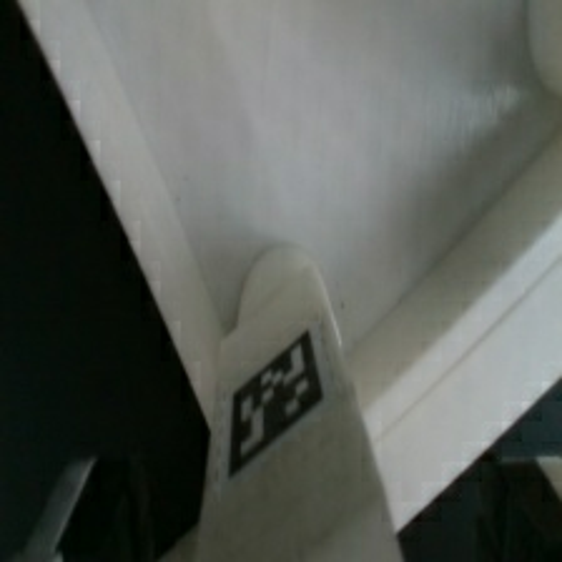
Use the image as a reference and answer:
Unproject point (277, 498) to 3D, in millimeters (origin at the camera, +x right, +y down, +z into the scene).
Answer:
(-1, 20, 64)

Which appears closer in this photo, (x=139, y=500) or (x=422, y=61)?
(x=139, y=500)

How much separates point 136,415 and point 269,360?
2.91 inches

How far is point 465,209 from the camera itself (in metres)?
0.141

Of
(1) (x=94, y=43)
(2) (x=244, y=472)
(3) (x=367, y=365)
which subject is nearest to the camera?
(2) (x=244, y=472)

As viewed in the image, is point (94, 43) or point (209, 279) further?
point (209, 279)

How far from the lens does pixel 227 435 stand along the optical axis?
0.278ft

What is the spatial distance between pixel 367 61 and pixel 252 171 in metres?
0.043

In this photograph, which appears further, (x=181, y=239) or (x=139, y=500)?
(x=181, y=239)

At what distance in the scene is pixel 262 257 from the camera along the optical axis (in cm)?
13.7

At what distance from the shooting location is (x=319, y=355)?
8.5 cm

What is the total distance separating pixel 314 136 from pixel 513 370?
0.075m

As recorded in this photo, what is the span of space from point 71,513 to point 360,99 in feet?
0.345

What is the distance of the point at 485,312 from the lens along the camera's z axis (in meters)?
0.120

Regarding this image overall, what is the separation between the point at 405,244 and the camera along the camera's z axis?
0.466 feet

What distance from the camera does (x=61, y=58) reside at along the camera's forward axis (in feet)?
0.328

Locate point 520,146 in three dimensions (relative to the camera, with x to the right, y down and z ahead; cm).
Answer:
(8.2, -2.5, 13.8)

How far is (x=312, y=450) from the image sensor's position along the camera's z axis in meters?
0.067

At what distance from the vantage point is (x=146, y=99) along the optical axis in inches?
5.01

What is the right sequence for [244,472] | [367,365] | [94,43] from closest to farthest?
[244,472], [94,43], [367,365]

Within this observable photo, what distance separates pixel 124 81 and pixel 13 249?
0.050m

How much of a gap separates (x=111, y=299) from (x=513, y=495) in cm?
12.3

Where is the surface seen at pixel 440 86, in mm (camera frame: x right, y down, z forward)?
(52, -36, 134)
